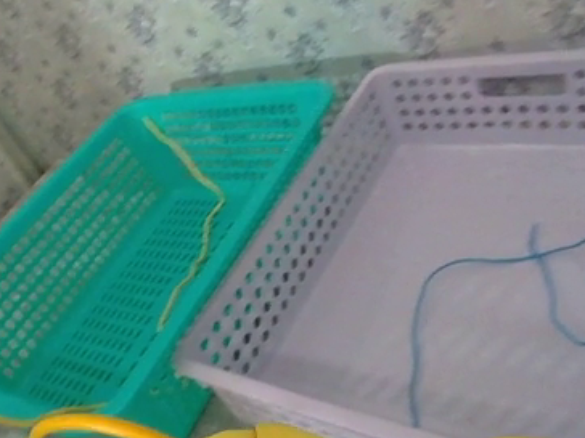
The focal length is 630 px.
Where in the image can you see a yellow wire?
(206, 239)

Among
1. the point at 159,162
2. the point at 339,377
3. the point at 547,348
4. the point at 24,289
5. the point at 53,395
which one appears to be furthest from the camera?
the point at 159,162

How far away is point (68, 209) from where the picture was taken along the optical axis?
593mm

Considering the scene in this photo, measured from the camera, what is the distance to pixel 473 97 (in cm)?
53.9

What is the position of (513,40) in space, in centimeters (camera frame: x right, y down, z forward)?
(18.0, -14.6, 52.7)

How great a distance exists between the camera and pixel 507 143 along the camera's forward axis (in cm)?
55.0

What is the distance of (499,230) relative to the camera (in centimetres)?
48.1

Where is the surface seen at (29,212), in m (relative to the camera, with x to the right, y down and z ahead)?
(-0.242, -0.006, 0.561)

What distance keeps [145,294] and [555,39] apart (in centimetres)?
41.0

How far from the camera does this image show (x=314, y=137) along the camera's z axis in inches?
19.88

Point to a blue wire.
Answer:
(487, 260)

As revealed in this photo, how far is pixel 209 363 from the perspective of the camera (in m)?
0.41

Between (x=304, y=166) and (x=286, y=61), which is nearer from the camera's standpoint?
(x=304, y=166)

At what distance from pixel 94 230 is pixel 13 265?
0.09 meters

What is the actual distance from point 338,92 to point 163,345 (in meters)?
0.35

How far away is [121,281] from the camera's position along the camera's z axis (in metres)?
0.60

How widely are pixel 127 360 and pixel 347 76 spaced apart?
332 millimetres

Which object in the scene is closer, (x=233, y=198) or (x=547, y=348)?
(x=547, y=348)

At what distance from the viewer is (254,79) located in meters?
0.65
